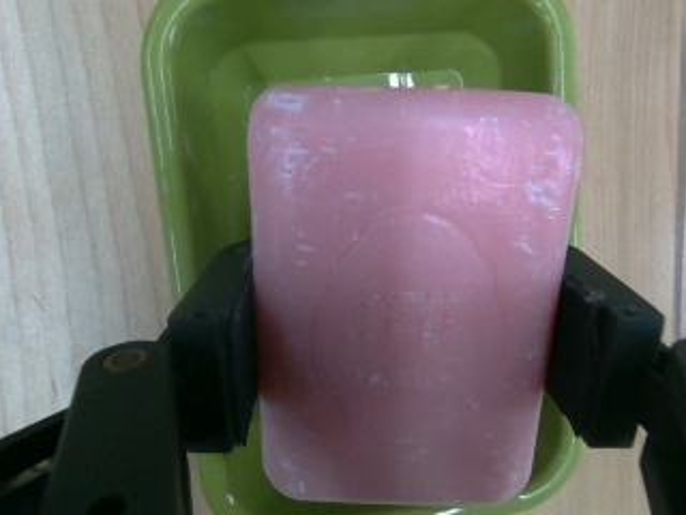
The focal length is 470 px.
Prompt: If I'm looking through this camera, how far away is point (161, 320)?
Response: 13.7cm

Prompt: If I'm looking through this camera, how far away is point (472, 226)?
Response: 6.6cm

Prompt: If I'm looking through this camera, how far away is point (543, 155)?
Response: 6.3cm

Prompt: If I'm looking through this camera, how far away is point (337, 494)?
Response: 8.2cm

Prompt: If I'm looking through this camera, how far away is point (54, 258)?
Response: 13.4cm

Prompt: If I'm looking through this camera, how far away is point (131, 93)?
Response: 13.1cm

